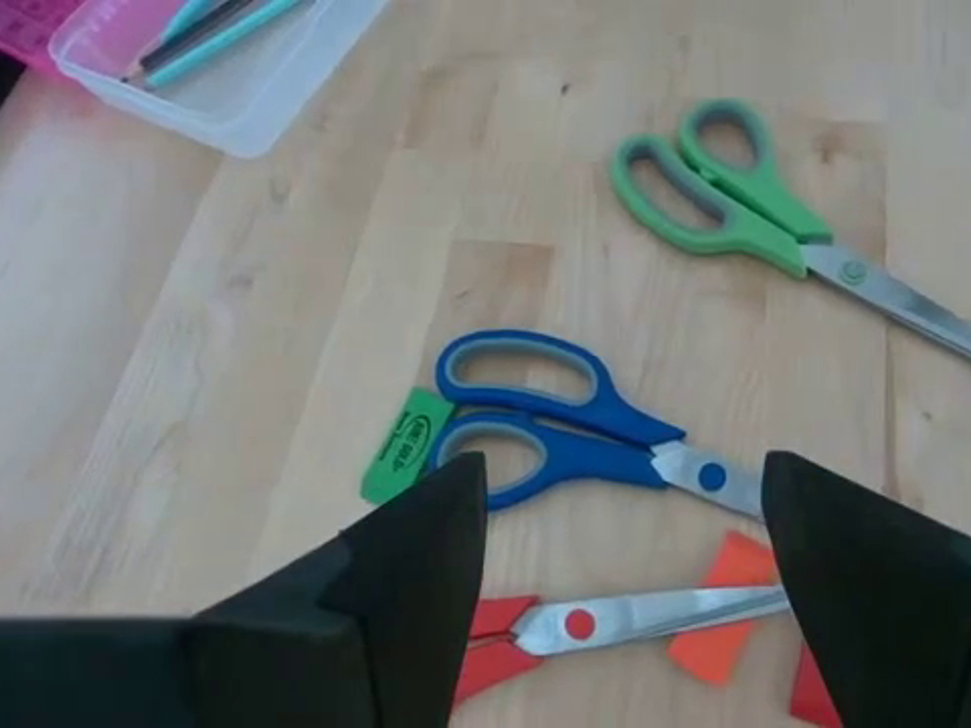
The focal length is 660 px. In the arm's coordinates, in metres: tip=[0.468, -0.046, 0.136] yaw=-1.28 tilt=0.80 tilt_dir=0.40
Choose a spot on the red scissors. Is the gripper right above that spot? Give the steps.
Red scissors: at (605, 615)
Going straight down, the gripper lands at: (640, 587)
Error right in the picture ≈ -0.011 m
Error up in the picture ≈ -0.010 m
Picture right, in the arm's axes = (cos(yaw), sin(yaw)) = (cos(-1.28), sin(-1.28)) = (0.287, -0.958)
Picture up, in the arm's axes = (-sin(yaw), cos(yaw)) = (0.958, 0.287)
Move = error right × picture right + error up × picture up = -0.011 × (0.287, -0.958) + (-0.010) × (0.958, 0.287) = (-0.013, 0.008) m
Target = tip + move = (0.468, -0.046) + (-0.013, 0.008) = (0.455, -0.038) m
Length of the move = √((-0.013)² + 0.008²) = 0.015 m
Lined up (within 0.02 m)? 0.015 < 0.02, so yes
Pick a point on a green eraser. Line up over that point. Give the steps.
Green eraser: at (405, 449)
Going straight down, the gripper lands at: (640, 587)
Error right in the picture ≈ -0.090 m
Error up in the picture ≈ 0.052 m
Picture right, in the arm's axes = (cos(yaw), sin(yaw)) = (cos(-1.28), sin(-1.28)) = (0.287, -0.958)
Picture up, in the arm's axes = (-sin(yaw), cos(yaw)) = (0.958, 0.287)
Move = error right × picture right + error up × picture up = -0.090 × (0.287, -0.958) + 0.052 × (0.958, 0.287) = (0.024, 0.101) m
Target = tip + move = (0.468, -0.046) + (0.024, 0.101) = (0.492, 0.055) m
Length of the move = √(0.024² + 0.101²) = 0.104 m
Lined up already (within 0.02 m)? 0.104 ≥ 0.02, so no
